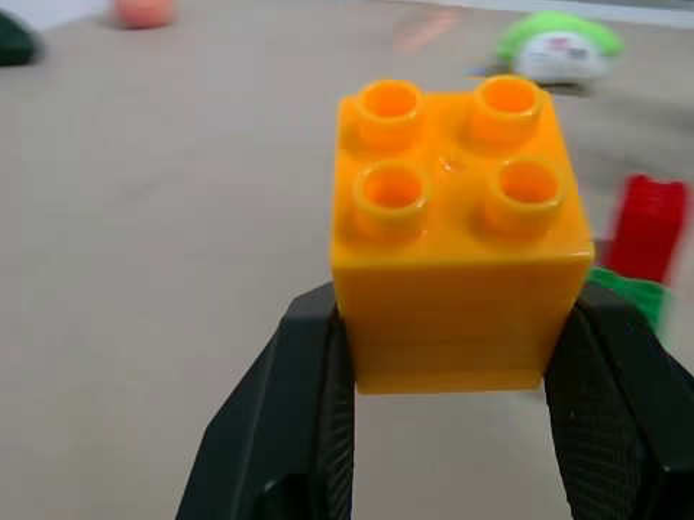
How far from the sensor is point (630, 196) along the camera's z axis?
24.4 centimetres

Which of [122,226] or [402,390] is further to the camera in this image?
[122,226]

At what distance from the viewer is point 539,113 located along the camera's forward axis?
3.11 inches

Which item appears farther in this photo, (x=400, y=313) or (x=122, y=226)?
(x=122, y=226)

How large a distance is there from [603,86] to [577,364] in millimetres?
464

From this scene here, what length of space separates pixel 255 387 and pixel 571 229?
0.146 ft

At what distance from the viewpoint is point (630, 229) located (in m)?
0.24

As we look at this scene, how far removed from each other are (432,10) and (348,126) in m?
0.72

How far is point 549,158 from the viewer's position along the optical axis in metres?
0.08

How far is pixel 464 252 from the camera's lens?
71 mm

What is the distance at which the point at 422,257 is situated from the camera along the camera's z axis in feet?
0.23

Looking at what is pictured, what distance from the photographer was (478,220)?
73mm

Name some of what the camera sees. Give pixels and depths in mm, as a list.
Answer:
- cube (454, 228): 73 mm

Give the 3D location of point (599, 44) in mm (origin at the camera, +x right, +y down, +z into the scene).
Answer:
(200, -172, 436)

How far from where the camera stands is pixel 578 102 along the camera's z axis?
44.3 cm

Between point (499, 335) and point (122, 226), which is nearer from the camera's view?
point (499, 335)

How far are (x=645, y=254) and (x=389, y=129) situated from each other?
20.1cm

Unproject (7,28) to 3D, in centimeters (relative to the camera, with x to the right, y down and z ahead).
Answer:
(-31.4, -21.6, 55.3)
